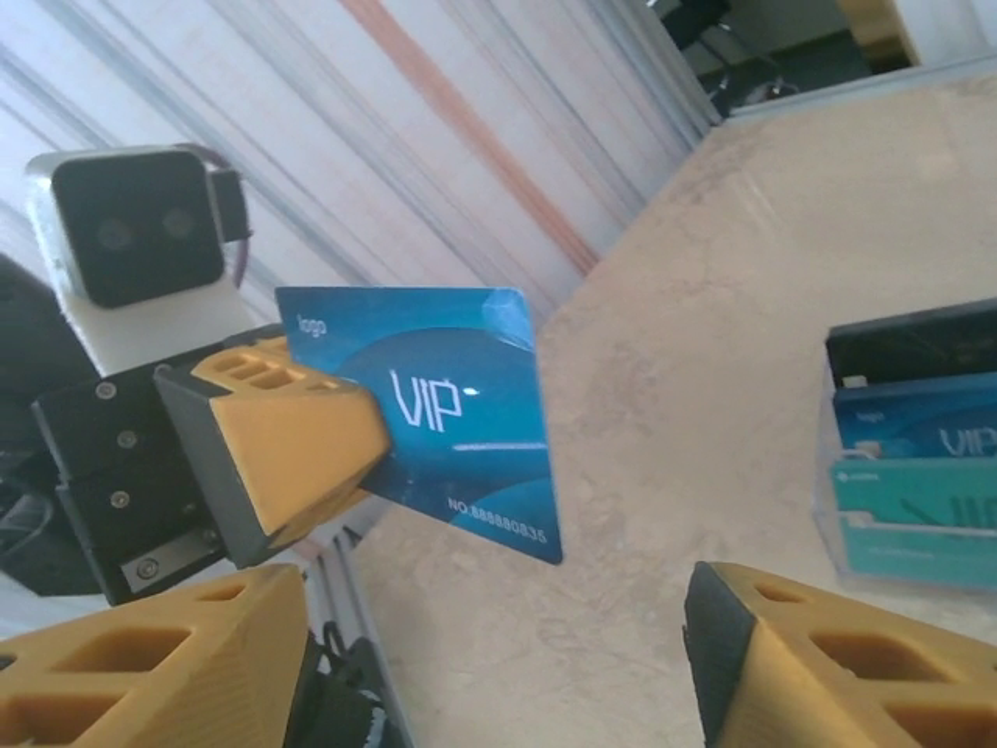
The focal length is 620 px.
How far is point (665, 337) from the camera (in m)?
0.573
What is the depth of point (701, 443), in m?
0.456
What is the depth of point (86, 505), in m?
0.167
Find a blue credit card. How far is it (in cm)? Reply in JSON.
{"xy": [926, 416], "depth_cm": 29.2}
